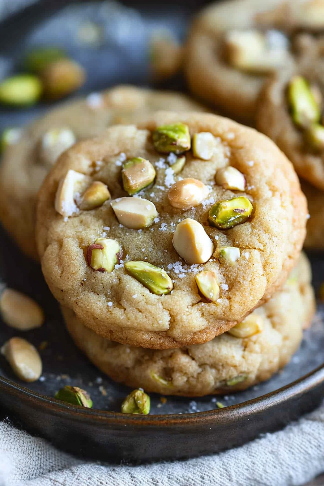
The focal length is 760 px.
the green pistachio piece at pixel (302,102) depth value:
25.5 centimeters
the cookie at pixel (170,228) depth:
21.8 centimeters
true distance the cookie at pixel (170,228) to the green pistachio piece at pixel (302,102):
7.2 centimeters
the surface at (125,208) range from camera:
21.9 centimeters
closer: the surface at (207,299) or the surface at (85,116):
the surface at (207,299)
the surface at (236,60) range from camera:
27.7 centimeters
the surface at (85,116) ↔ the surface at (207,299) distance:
10.1 centimeters
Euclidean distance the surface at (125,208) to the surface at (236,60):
8.9 centimeters
